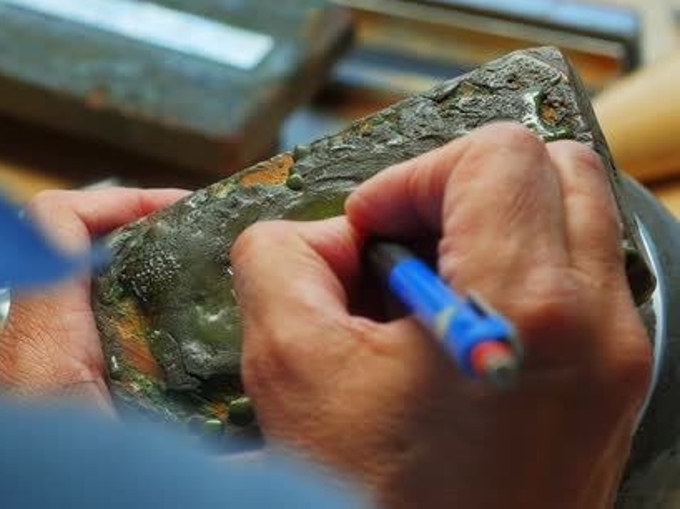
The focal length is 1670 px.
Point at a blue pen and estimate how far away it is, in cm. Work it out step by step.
Pixel: (451, 316)
Edge pixels: (371, 243), (517, 375)
Size in the image = √((517 - 371)² + (375 - 243)²) = 197 px
Physical size ≈ 6.5 cm
Depth = focal length × physical size / size in the image = 1670 × 6.5 / 197 = 55.1 cm
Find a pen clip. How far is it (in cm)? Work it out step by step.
Pixel: (494, 315)
Edge pixels: (468, 291), (522, 358)
Size in the image = √((522 - 468)² + (358 - 291)²) = 86 px
Physical size ≈ 2.9 cm
Depth = focal length × physical size / size in the image = 1670 × 2.9 / 86 = 56.3 cm
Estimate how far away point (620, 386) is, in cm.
59.8
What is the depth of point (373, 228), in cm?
64.9
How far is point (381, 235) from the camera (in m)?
0.649
